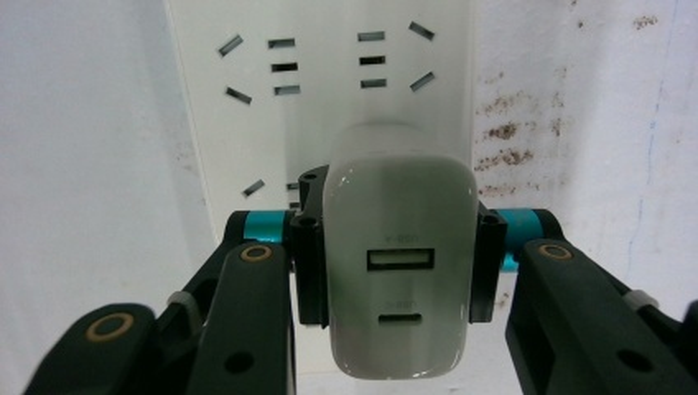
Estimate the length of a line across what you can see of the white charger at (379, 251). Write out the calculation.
Actual size: about 3.1 cm
Edge pixels: (326, 251), (474, 251)
Size in the image = 474 - 326 = 148 px
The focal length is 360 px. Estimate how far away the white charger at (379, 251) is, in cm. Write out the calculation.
Distance from the camera = focal length * actual size / size in the image = 360 * 3.1 / 148 = 7.5 cm
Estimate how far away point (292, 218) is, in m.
0.086
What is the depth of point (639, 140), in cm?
14.0
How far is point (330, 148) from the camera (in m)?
0.110
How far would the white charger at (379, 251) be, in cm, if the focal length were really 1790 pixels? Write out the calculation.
Distance from the camera = focal length * actual size / size in the image = 1790 * 3.1 / 148 = 37.5 cm
